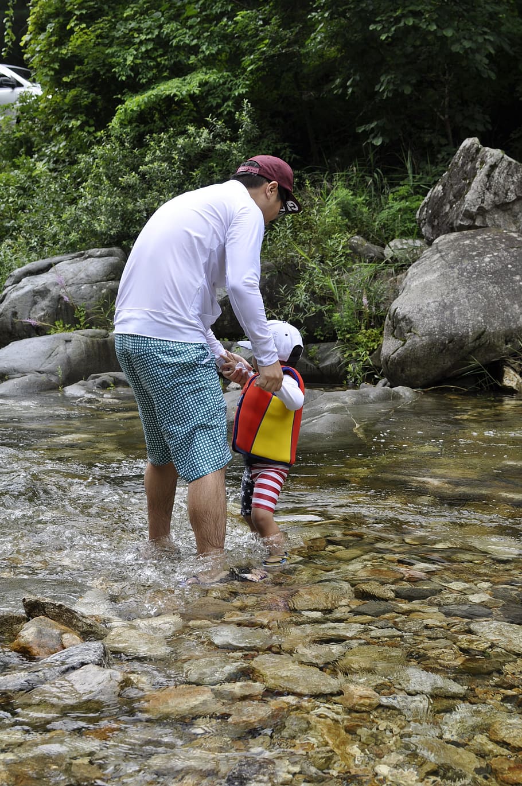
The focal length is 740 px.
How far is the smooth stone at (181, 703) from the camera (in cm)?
183.5
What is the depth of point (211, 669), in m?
2.04
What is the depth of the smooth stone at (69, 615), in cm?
225.6
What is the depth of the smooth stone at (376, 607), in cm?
256.8
